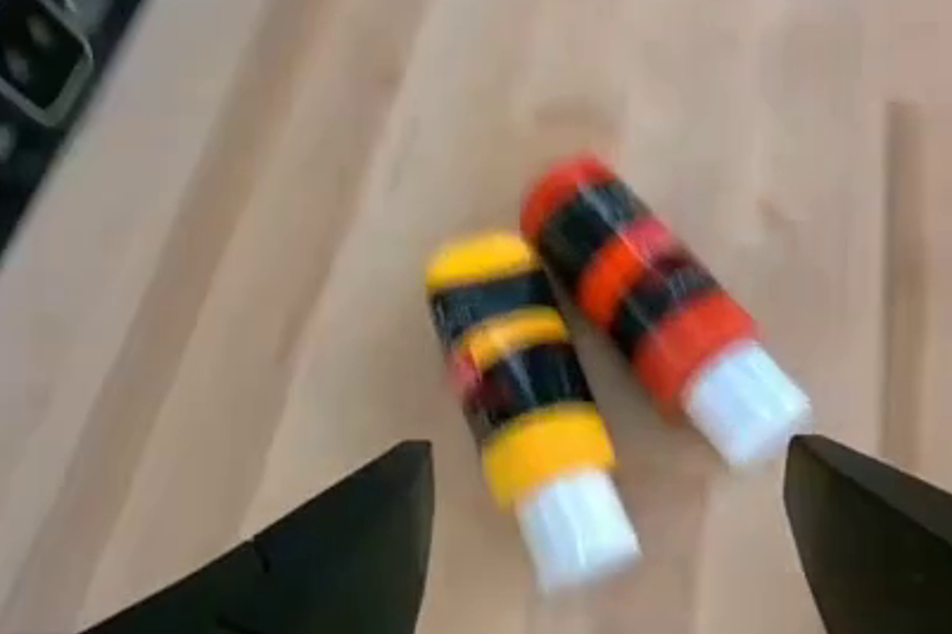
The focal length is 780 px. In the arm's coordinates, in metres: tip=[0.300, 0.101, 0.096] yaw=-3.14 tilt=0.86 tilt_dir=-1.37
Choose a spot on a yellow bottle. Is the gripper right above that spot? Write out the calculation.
Yellow bottle: pixel (513, 362)
Spot straight below the gripper: (684, 602)
Offset right in the image ≈ -0.038 m
Offset up in the image ≈ 0.057 m
Image right, in the arm's axes = (cos(yaw), sin(yaw)) = (cos(-3.14), sin(-3.14)) = (-1.000, -0.002)
Image up, in the arm's axes = (-sin(yaw), cos(yaw)) = (0.002, -1.000)
Move = offset right * image right + offset up * image up = -0.038 * (-1.000, -0.002) + 0.057 * (0.002, -1.000) = (0.038, -0.057) m
Goal = tip + move = (0.300, 0.101) + (0.038, -0.057) = (0.338, 0.044) m
Distance to move = sqrt(0.038^2 + (-0.057)^2) = 0.069 m
Lined up (within 0.02 m)? 0.069 >= 0.02, so no
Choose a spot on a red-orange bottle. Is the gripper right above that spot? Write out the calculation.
Red-orange bottle: pixel (644, 290)
Spot straight below the gripper: (684, 602)
Offset right in the image ≈ -0.003 m
Offset up in the image ≈ 0.076 m
Image right, in the arm's axes = (cos(yaw), sin(yaw)) = (cos(-3.14), sin(-3.14)) = (-1.000, -0.002)
Image up, in the arm's axes = (-sin(yaw), cos(yaw)) = (0.002, -1.000)
Move = offset right * image right + offset up * image up = -0.003 * (-1.000, -0.002) + 0.076 * (0.002, -1.000) = (0.003, -0.076) m
Goal = tip + move = (0.300, 0.101) + (0.003, -0.076) = (0.303, 0.025) m
Distance to move = sqrt(0.003^2 + (-0.076)^2) = 0.076 m
Lined up (within 0.02 m)? 0.076 >= 0.02, so no
